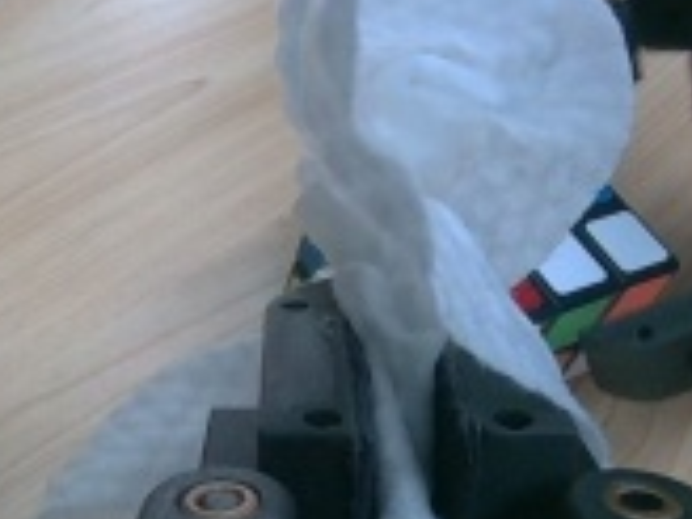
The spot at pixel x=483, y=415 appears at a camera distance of 80 mm.
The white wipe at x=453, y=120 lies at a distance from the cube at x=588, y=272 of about 92 mm.
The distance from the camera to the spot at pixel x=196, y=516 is 69 mm.
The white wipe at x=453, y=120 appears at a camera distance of 105 mm.
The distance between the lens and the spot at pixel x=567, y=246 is 190 mm.
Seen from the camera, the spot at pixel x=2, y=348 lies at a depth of 203 mm.
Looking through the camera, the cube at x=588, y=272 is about 187 mm away.
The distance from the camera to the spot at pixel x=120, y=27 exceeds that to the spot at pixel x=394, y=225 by 198 mm.
